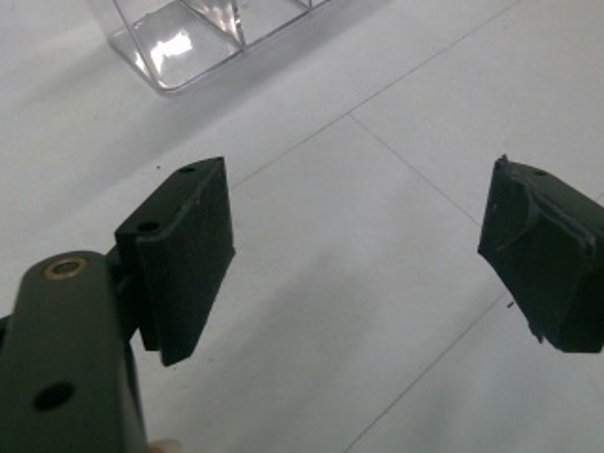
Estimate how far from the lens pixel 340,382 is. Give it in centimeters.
12.1
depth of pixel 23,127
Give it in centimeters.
18.0
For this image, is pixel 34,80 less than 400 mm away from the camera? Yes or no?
Yes
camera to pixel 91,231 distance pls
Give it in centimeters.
15.3
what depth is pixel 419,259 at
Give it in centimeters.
13.9
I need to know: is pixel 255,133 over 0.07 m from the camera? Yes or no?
Yes
